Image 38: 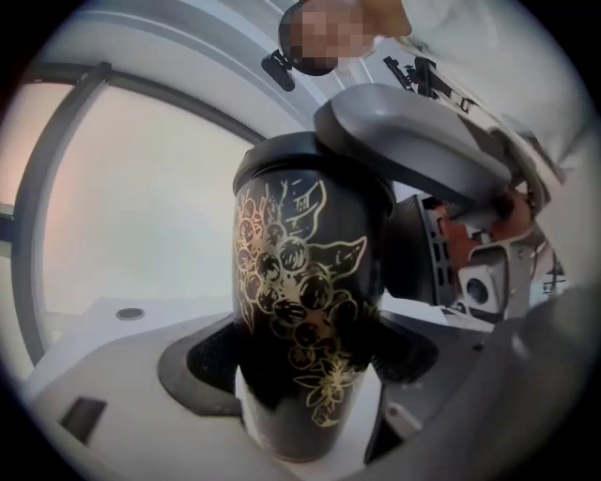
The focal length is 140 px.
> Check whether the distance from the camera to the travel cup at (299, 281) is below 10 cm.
Yes.
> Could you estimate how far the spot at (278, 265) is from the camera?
6.4 cm.
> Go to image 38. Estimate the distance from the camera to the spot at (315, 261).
6.3 cm.
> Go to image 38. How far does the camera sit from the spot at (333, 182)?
6.3 cm.
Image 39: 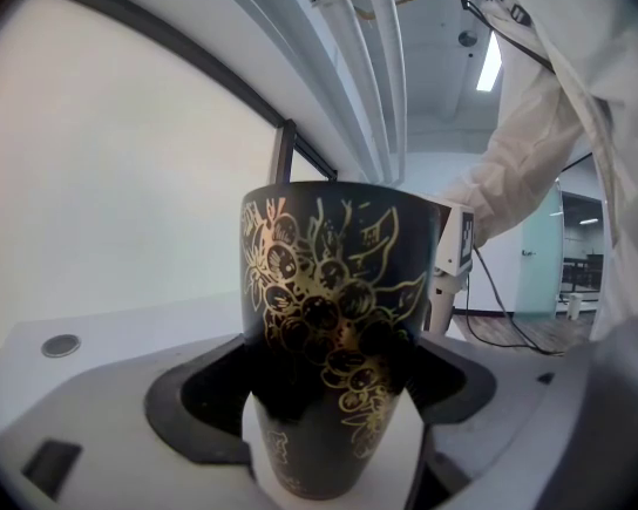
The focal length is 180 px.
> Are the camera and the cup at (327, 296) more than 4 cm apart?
Yes.
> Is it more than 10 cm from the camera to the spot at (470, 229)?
Yes.
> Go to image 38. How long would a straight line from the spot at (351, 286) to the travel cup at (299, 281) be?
2.5 cm.
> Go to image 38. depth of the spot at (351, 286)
6.4 cm.
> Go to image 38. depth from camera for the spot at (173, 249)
52.9 cm.
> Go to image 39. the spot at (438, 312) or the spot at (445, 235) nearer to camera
The spot at (445, 235).
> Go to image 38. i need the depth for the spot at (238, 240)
7.8 cm.
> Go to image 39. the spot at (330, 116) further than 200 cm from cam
No.
